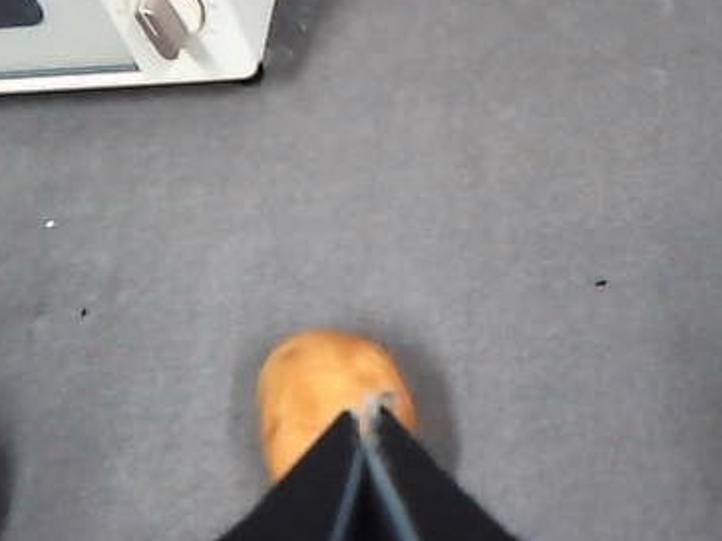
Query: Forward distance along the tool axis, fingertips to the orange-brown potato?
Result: about 18.8cm
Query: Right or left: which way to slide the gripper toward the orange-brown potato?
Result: left
